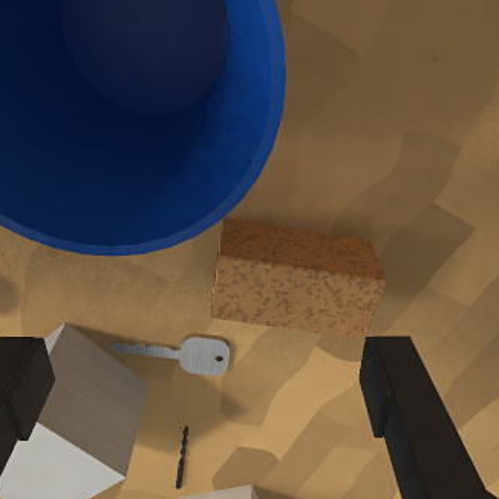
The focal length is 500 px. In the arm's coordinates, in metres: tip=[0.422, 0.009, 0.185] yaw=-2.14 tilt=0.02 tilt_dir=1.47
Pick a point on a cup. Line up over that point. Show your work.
Cup: at (84, 109)
Spot straight below the gripper: (226, 206)
Offset right in the image ≈ -0.044 m
Offset up in the image ≈ 0.043 m
Image right, in the arm's axes = (cos(yaw), sin(yaw)) = (cos(-2.14), sin(-2.14)) = (-0.539, -0.842)
Image up, in the arm's axes = (-sin(yaw), cos(yaw)) = (0.842, -0.539)
Move = offset right · image right + offset up · image up = -0.044 · (-0.539, -0.842) + 0.043 · (0.842, -0.539) = (0.060, 0.014) m
Goal = tip + move = (0.422, 0.009) + (0.060, 0.014) = (0.482, 0.023) m
Distance to move = √(0.060² + 0.014²) = 0.062 m
Lined up already (within 0.02 m)? 0.062 ≥ 0.02, so no
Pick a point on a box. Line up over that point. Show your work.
Box: at (296, 279)
Spot straight below the gripper: (226, 206)
Offset right in the image ≈ 0.027 m
Offset up in the image ≈ -0.013 m
Image right, in the arm's axes = (cos(yaw), sin(yaw)) = (cos(-2.14), sin(-2.14)) = (-0.539, -0.842)
Image up, in the arm's axes = (-sin(yaw), cos(yaw)) = (0.842, -0.539)
Move = offset right · image right + offset up · image up = 0.027 · (-0.539, -0.842) + (-0.013) · (0.842, -0.539) = (-0.025, -0.016) m
Goal = tip + move = (0.422, 0.009) + (-0.025, -0.016) = (0.397, -0.007) m
Distance to move = √((-0.025)² + (-0.016)²) = 0.030 m
Lined up already (within 0.02 m)? 0.030 ≥ 0.02, so no
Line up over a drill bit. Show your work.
Drill bit: at (181, 459)
Spot straight below the gripper: (226, 206)
Offset right in the image ≈ -0.029 m
Offset up in the image ≈ -0.160 m
Image right, in the arm's axes = (cos(yaw), sin(yaw)) = (cos(-2.14), sin(-2.14)) = (-0.539, -0.842)
Image up, in the arm's axes = (-sin(yaw), cos(yaw)) = (0.842, -0.539)
Move = offset right · image right + offset up · image up = -0.029 · (-0.539, -0.842) + (-0.160) · (0.842, -0.539) = (-0.119, 0.111) m
Goal = tip + move = (0.422, 0.009) + (-0.119, 0.111) = (0.303, 0.120) m
Distance to move = √((-0.119)² + 0.111²) = 0.163 m
Lined up already (within 0.02 m)? 0.163 ≥ 0.02, so no
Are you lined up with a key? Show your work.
Key: at (189, 354)
Spot straight below the gripper: (226, 206)
Offset right in the image ≈ -0.020 m
Offset up in the image ≈ -0.078 m
Image right, in the arm's axes = (cos(yaw), sin(yaw)) = (cos(-2.14), sin(-2.14)) = (-0.539, -0.842)
Image up, in the arm's axes = (-sin(yaw), cos(yaw)) = (0.842, -0.539)
Move = offset right · image right + offset up · image up = -0.020 · (-0.539, -0.842) + (-0.078) · (0.842, -0.539) = (-0.055, 0.059) m
Goal = tip + move = (0.422, 0.009) + (-0.055, 0.059) = (0.367, 0.068) m
Distance to move = √((-0.055)² + 0.059²) = 0.081 m
Lined up (within 0.02 m)? 0.081 ≥ 0.02, so no
